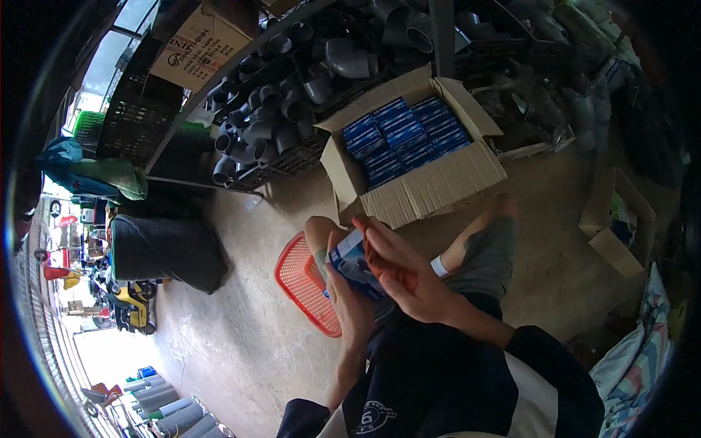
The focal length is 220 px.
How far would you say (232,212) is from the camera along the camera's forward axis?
4.816 feet

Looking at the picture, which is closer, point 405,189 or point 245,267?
point 405,189

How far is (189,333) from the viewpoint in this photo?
66.69 inches

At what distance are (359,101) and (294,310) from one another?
1137 millimetres

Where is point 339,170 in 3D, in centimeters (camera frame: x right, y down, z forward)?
(-4.3, -14.5, 59.7)

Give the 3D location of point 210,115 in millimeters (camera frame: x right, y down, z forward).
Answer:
(-491, -369, 581)

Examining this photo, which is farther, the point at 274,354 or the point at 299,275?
the point at 274,354

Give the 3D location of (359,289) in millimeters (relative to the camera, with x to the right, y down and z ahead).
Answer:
(6, 94, 308)

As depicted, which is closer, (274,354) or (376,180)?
(376,180)

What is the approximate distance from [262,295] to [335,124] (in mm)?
1185

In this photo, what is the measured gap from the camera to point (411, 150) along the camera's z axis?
1.919 ft

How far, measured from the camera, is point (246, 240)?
140.2 cm

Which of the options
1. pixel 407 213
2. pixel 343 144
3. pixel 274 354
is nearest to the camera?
pixel 407 213

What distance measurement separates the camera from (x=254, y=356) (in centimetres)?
135.1

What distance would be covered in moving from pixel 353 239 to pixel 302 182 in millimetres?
988

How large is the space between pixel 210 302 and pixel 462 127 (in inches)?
80.89

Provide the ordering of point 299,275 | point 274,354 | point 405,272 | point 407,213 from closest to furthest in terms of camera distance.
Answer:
point 405,272, point 407,213, point 299,275, point 274,354

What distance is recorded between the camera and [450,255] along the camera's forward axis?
2.338 ft

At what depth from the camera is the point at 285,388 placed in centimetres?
122.8

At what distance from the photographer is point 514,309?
76.3 cm

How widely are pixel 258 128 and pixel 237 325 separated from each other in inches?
56.34

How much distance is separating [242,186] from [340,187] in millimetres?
794

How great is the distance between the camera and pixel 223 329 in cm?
149.0
